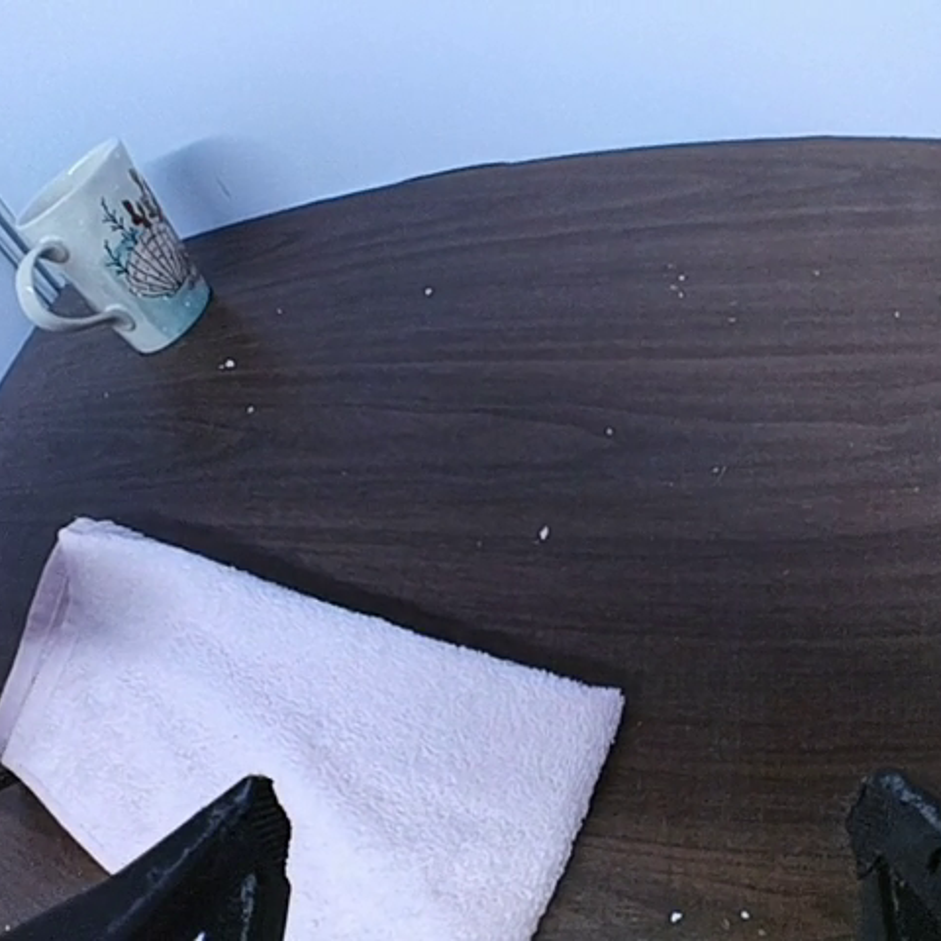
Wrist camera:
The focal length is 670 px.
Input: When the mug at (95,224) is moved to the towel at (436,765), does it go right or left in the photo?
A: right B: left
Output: A
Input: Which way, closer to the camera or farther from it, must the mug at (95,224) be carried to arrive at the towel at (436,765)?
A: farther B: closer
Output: B
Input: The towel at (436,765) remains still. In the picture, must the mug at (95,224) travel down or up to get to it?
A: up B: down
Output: B
